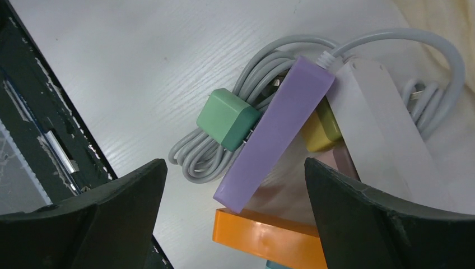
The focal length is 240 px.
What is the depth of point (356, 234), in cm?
8.4
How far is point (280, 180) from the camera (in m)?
0.271
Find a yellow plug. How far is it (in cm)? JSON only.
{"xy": [320, 131], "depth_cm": 21.2}
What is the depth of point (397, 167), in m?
0.160
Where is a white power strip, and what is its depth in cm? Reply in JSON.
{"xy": [395, 165], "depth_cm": 16.1}
